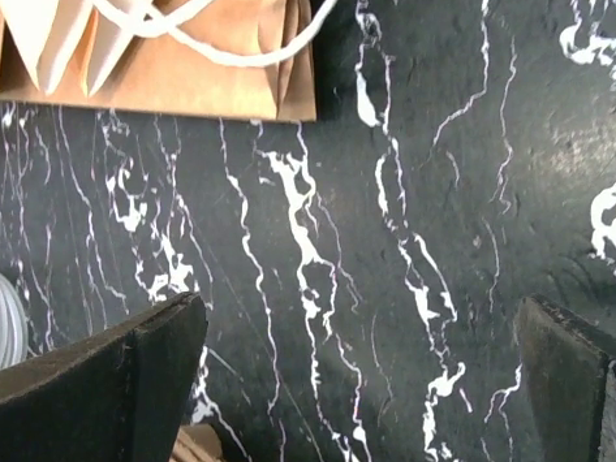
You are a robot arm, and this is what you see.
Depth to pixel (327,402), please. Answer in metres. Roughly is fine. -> 0.30 metres
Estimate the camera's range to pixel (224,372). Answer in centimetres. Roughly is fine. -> 34 centimetres
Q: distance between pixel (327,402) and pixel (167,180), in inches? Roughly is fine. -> 7 inches
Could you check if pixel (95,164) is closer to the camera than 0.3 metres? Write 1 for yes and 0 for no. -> 0
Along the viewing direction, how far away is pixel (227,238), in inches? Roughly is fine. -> 13 inches
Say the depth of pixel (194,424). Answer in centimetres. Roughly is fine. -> 36 centimetres
